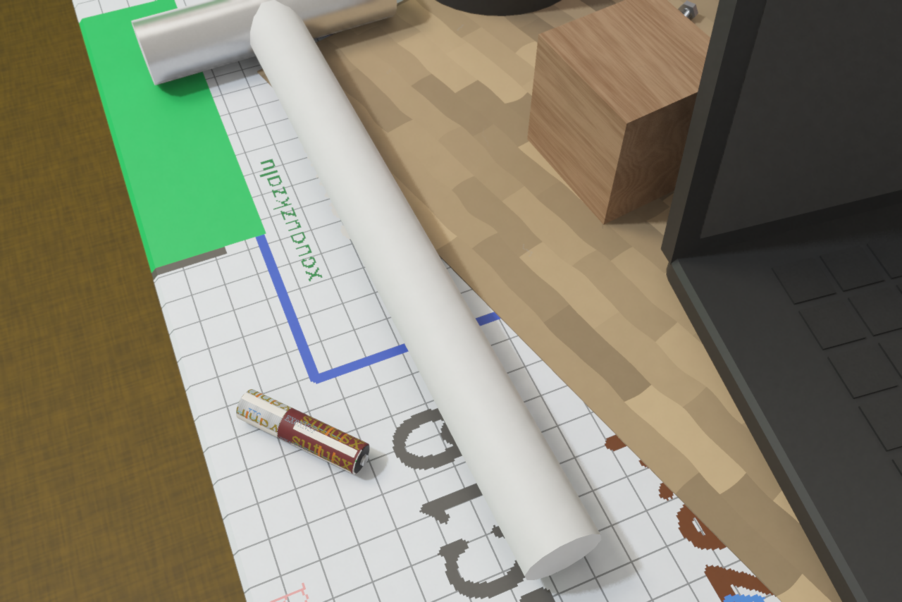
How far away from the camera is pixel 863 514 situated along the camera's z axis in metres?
0.262

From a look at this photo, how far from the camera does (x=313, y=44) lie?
367mm

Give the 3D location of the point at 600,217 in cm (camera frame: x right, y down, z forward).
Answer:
(5.7, -3.2, 34.0)

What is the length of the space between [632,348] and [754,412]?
0.046 meters

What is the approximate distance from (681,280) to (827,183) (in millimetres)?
60

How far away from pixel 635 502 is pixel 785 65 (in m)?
0.138

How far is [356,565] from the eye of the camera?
0.872 feet

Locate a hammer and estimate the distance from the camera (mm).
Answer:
(391, 256), 300 mm

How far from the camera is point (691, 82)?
0.308 meters

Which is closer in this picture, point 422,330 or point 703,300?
point 422,330

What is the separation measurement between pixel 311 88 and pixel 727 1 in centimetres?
16.5

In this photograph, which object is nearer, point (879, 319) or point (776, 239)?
point (879, 319)

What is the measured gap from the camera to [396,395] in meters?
0.298

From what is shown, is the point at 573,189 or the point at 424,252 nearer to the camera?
the point at 424,252

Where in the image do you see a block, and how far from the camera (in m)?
(617, 102), 0.303 m

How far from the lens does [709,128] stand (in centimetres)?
27.1

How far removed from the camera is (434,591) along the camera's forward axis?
0.261 meters

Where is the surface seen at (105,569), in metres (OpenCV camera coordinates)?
(-0.436, 0.339, 1.124)

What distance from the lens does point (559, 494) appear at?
0.252 metres
